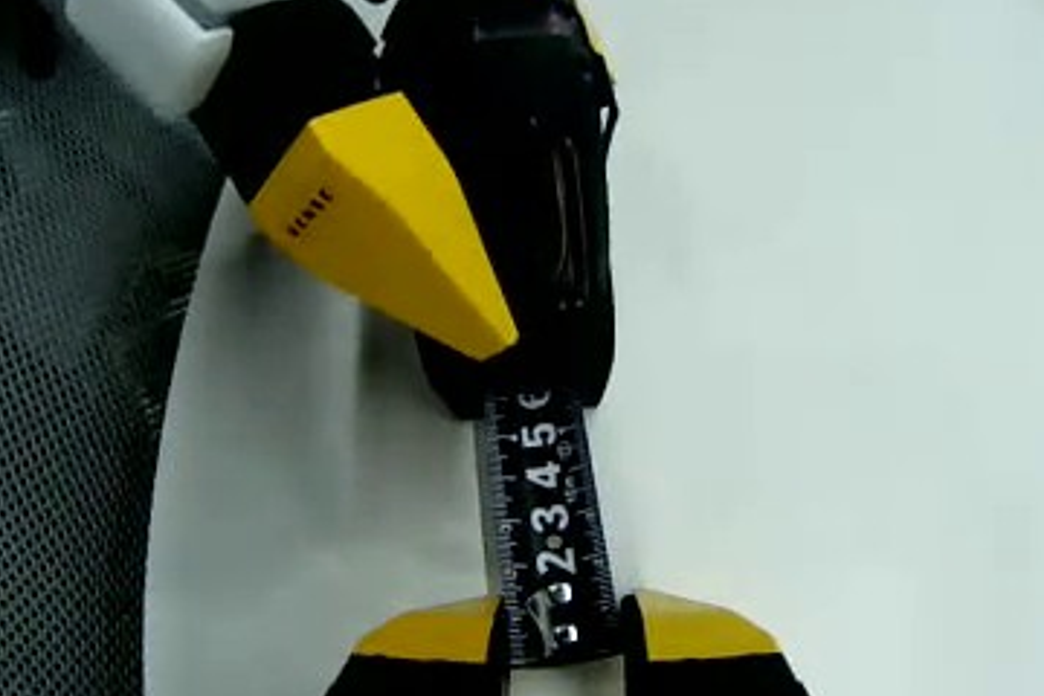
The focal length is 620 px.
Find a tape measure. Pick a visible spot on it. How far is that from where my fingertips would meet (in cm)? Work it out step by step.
Where the fingertips would meet: at (566, 592), depth ≈ 12.5 cm
Tape measure: at (546, 552), depth ≈ 12.0 cm
Ahead = object depth - fingertip depth = 12.0 - 12.5 = -0.5 cm
Right of the fingertips ≈ -0.4 cm
Down from the fingertips ≈ -1.2 cm
Distance = sqrt(ahead^2 + right^2 + down^2) = sqrt((-0.5)^2 + (-0.4)^2 + (-1.2)^2) = 1.4 cm
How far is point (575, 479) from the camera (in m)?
0.129
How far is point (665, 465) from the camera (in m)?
0.143
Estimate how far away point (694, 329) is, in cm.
16.3
